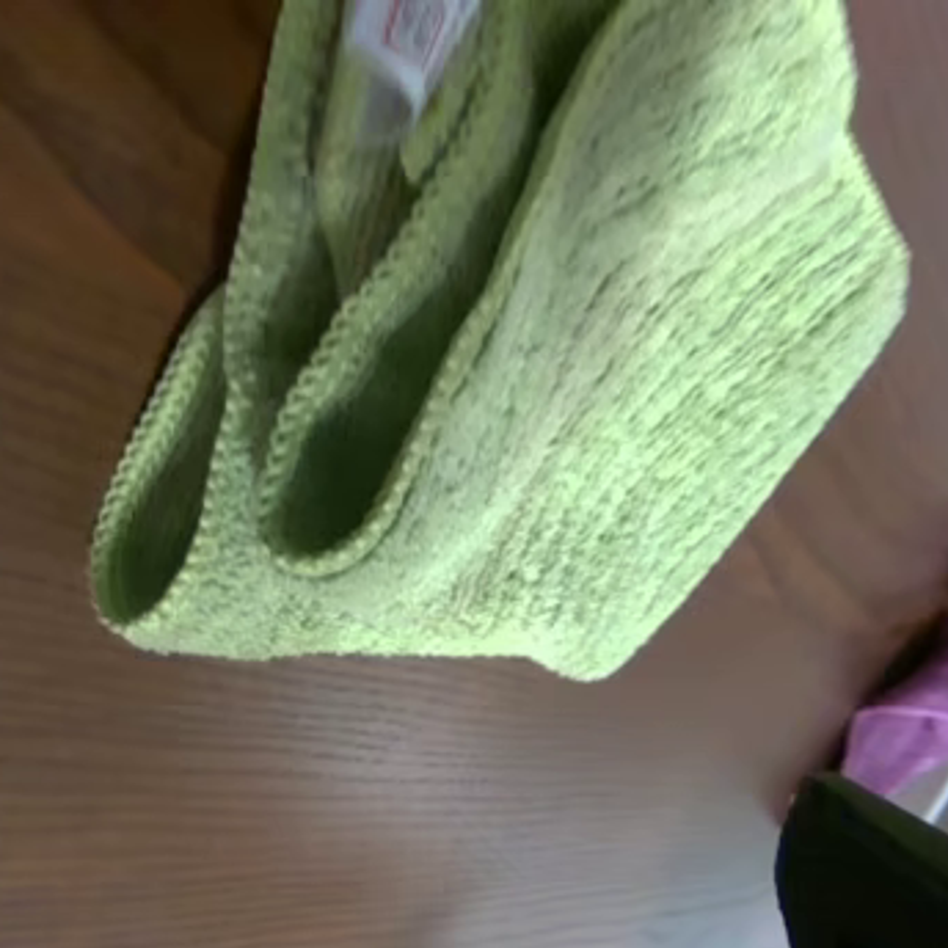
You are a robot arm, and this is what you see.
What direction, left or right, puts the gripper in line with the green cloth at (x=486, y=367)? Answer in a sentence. The green cloth at (x=486, y=367) lies to the gripper's right.
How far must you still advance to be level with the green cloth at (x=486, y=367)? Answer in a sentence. In the gripper's forward direction, the gap from the tips to the green cloth at (x=486, y=367) measures 45 mm.
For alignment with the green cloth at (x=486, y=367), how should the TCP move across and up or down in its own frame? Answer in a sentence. The alignment correction needed for the green cloth at (x=486, y=367) in the end effector's frame is 18 mm to the right and 35 mm up.
